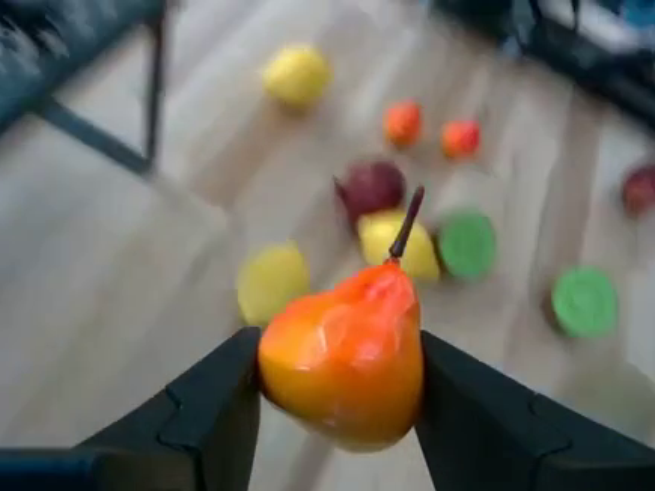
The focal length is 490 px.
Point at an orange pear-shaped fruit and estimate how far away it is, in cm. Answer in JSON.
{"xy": [344, 365], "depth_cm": 8.3}
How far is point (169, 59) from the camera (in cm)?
38.5
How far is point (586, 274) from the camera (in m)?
0.356
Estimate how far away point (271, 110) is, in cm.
39.2
